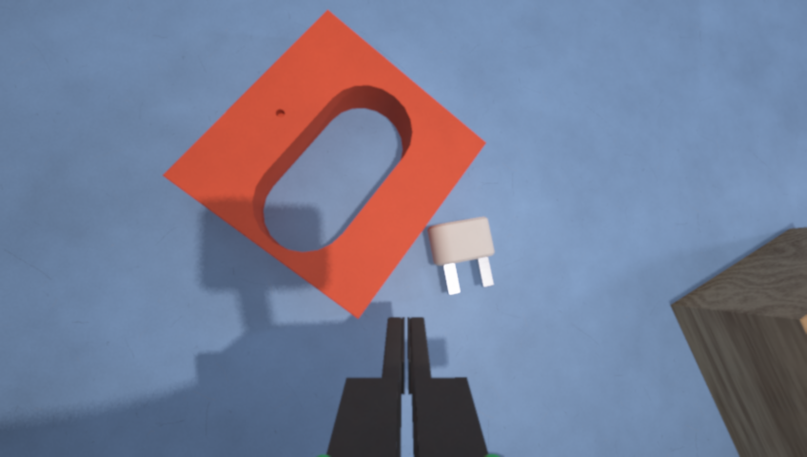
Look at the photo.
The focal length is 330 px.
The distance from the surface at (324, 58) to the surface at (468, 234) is 0.12 m.
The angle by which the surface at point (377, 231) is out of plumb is 90°.
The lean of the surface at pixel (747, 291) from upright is 0°.
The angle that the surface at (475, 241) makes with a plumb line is 90°.
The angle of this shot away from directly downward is 14°.
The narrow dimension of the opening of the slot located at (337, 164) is 0.05 m.
